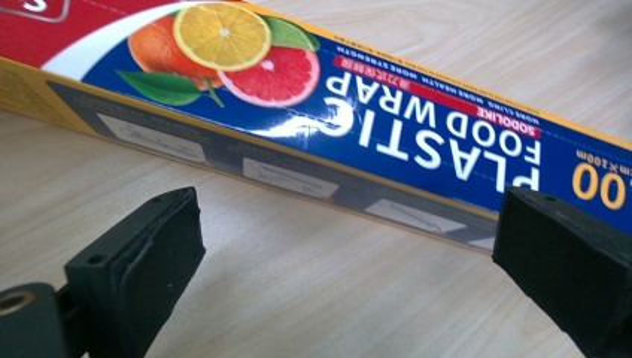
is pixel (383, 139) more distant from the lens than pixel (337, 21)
No
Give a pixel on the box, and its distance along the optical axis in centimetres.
(358, 127), 11.0 centimetres
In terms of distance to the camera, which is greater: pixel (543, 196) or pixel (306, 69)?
Looks like pixel (306, 69).
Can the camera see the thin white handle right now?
No
